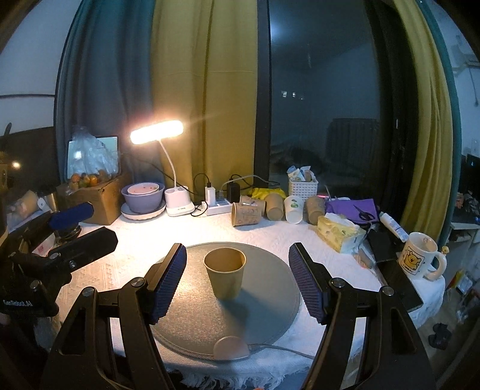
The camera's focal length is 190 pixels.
If the camera may only move in a straight line, which of the desk lamp or the brown paper cup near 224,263 is the longer trip to bump? Format: JSON
Answer:
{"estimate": "the desk lamp"}
Suppose you list the objects from nearest to farthest relative to the camera. Is the desk lamp listed later than the brown paper cup? Format: JSON
Answer:
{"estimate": "yes"}
Compared with the spot now at the image centre, does the cardboard box near 105,196 slip out of the picture later or earlier when the camera turns left? Format: JSON
Answer:
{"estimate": "later"}
